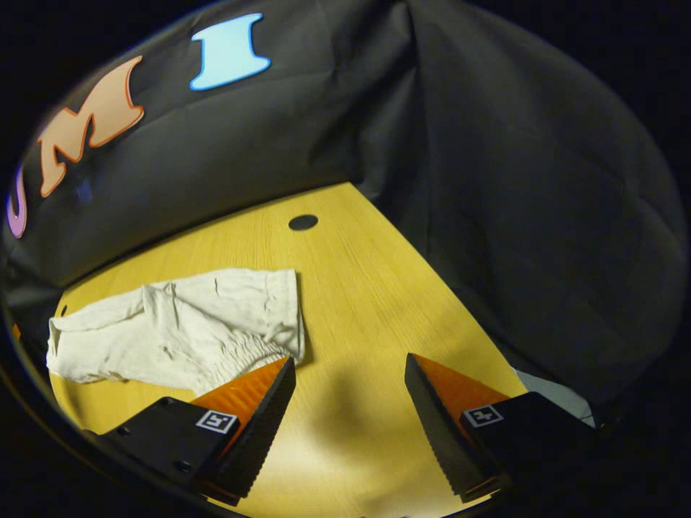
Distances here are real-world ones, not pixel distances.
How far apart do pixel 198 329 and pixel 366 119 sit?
468mm

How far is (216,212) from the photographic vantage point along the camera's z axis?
1.339 feet

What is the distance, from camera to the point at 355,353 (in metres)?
0.205

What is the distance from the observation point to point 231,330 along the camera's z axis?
0.719ft

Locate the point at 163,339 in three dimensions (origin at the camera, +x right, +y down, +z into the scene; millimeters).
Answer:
(-239, 118, 214)

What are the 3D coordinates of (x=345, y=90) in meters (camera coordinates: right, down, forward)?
(-0.001, -0.336, 0.301)

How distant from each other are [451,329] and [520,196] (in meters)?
0.317

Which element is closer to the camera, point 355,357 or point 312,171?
point 355,357

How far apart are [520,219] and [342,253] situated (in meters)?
0.347

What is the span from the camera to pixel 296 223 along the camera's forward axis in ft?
1.220

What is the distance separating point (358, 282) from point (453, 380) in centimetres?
18.2

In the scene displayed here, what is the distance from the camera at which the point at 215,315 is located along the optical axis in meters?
0.242

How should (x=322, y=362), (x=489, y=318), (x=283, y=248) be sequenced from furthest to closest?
(x=489, y=318) → (x=283, y=248) → (x=322, y=362)

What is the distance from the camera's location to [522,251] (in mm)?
368

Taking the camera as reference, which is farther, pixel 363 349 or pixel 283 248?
pixel 283 248

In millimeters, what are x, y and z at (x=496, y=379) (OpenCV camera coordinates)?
(148, 133, 161)

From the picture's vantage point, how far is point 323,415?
161 millimetres

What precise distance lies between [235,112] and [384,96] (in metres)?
0.267

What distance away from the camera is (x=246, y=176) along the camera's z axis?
1.229ft

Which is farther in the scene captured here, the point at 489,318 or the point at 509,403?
the point at 489,318

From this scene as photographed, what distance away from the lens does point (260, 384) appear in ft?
0.329

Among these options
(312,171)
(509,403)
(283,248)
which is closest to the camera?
(509,403)

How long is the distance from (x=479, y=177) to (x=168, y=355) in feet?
1.967
